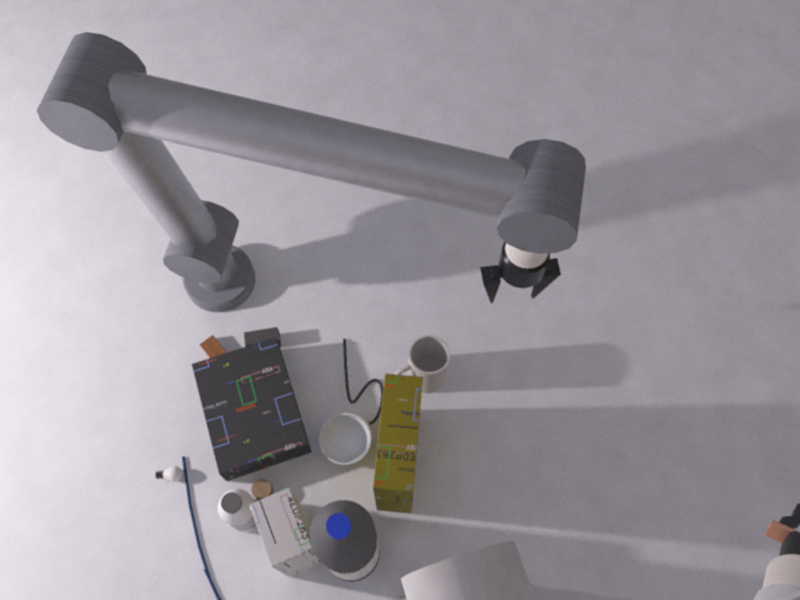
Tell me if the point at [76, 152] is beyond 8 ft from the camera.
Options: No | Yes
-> No
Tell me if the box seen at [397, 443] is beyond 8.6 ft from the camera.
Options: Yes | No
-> No
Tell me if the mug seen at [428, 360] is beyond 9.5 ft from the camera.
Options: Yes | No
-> No
